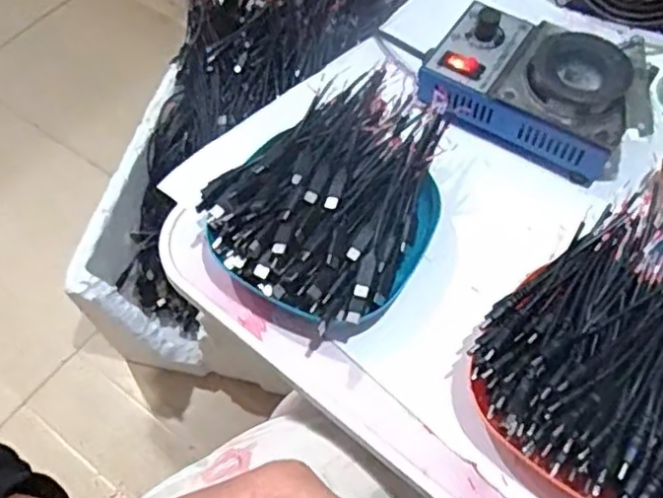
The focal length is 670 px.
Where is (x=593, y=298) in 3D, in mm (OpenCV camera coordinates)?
(151, 28, 385)

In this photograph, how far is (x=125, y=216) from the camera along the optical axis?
85.2cm

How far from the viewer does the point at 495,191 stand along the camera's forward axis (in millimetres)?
491

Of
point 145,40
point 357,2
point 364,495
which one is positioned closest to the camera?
point 364,495

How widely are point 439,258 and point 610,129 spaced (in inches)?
5.90

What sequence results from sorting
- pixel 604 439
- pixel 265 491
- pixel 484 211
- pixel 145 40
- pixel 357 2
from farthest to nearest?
pixel 145 40
pixel 357 2
pixel 484 211
pixel 604 439
pixel 265 491

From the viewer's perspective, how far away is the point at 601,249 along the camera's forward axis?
404mm

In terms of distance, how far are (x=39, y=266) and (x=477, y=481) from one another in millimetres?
831

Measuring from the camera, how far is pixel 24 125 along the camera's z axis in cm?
120.6

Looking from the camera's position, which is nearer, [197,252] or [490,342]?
[490,342]

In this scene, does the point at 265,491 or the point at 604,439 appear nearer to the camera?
the point at 265,491

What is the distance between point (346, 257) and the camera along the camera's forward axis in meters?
0.414

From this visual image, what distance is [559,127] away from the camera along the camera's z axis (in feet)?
1.537

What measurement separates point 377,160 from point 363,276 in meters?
0.085

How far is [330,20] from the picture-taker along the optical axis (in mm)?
885

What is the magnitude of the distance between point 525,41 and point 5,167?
96.8cm

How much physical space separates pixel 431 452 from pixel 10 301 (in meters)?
0.821

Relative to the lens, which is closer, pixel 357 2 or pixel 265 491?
pixel 265 491

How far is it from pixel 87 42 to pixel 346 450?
3.583 ft

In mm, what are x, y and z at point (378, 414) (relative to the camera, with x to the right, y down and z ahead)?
(28, 99, 401)

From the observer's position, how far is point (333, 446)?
0.438m

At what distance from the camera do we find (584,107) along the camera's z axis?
476mm

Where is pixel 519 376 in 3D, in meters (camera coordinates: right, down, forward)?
(0.101, 0.069, 0.360)
